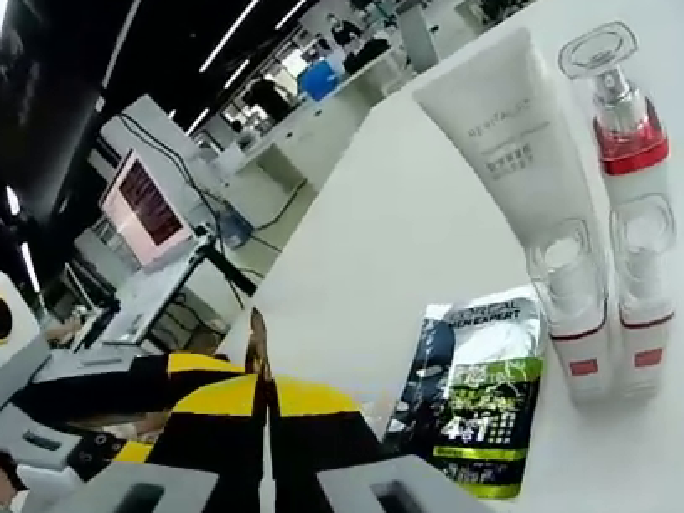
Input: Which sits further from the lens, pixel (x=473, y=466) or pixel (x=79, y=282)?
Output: pixel (x=79, y=282)
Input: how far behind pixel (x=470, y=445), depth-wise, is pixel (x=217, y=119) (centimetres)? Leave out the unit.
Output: 484.1
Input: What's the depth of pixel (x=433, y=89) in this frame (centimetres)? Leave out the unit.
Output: 13.8
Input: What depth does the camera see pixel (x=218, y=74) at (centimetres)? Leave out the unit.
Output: 488.0
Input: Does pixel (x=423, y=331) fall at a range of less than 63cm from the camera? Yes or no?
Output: yes
